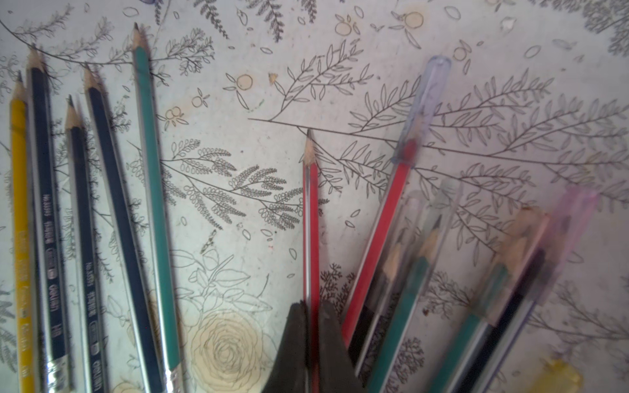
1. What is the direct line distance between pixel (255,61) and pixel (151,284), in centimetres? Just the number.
12.0
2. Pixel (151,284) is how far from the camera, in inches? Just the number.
4.5
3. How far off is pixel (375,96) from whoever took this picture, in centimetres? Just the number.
10.7
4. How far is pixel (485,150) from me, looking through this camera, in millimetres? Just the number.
99
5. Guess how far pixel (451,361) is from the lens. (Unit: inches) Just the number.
3.6
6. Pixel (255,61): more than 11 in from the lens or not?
no
